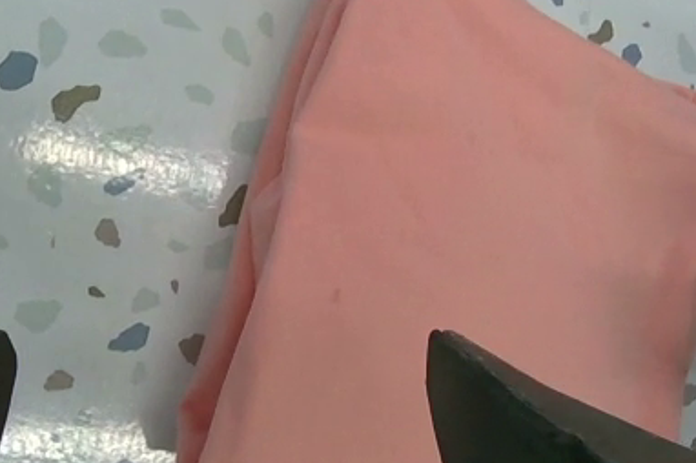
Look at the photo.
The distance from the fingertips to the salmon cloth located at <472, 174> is 17.7 cm.
